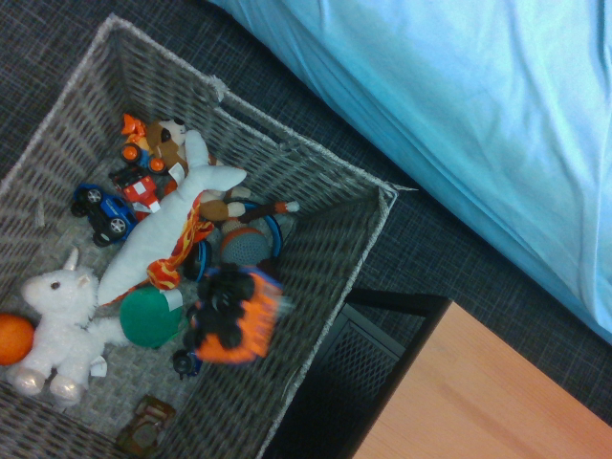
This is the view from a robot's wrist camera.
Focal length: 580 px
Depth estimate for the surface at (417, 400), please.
Approximately 60.9 cm.
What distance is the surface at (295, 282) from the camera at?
Approximately 80.7 cm.
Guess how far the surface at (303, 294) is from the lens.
Approximately 75.9 cm.
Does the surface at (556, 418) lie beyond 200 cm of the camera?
No.
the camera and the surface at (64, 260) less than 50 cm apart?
No.
